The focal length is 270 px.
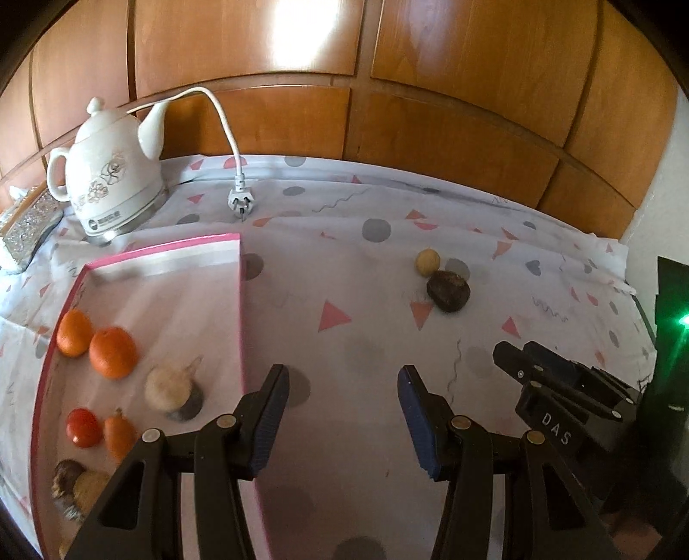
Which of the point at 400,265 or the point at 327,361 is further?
the point at 400,265

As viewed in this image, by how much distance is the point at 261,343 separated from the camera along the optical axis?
0.18m

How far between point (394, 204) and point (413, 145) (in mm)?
118

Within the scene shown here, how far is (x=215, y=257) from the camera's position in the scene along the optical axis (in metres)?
0.22

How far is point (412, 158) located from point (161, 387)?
1.385 feet

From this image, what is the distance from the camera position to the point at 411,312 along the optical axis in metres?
0.22

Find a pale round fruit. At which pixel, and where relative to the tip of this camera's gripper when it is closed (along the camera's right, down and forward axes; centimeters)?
(169, 388), offset (-10.0, 1.7, -0.6)

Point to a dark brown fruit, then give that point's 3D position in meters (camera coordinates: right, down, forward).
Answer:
[448,291], at (0.095, -0.007, 0.222)

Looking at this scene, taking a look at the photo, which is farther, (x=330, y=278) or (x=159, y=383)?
(x=330, y=278)

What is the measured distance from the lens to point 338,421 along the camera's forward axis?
15.3cm

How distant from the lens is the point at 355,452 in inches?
5.57

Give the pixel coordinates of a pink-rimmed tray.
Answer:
(234, 302)

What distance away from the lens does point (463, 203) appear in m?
0.37

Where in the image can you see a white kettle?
(110, 181)

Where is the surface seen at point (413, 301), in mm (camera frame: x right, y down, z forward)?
(65, 2, 233)

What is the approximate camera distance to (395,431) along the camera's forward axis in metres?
0.15

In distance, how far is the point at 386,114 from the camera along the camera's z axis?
31.2 cm

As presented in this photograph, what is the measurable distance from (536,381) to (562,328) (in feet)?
0.65

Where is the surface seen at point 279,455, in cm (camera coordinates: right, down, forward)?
(-3.7, 9.2, 13.3)

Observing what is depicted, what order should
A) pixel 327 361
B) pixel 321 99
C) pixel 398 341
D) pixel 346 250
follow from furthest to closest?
pixel 321 99 → pixel 346 250 → pixel 398 341 → pixel 327 361

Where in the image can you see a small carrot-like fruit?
(119,435)

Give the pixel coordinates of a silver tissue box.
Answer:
(26, 228)

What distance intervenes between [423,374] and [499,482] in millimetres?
107
